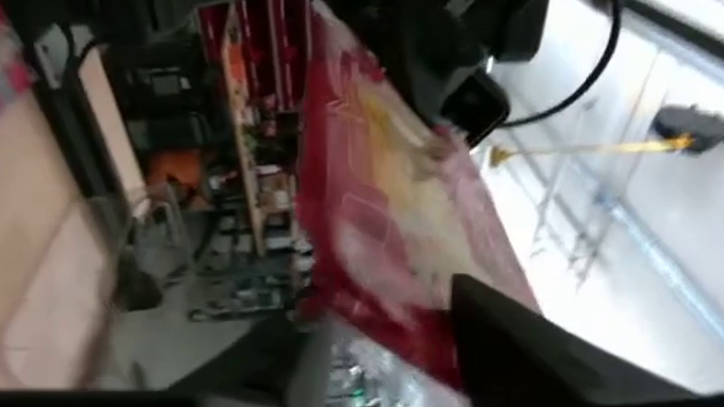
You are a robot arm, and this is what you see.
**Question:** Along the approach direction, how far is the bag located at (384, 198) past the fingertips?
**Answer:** Around 13 millimeters to go.

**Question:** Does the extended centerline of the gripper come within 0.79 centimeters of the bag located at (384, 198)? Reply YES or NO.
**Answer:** NO

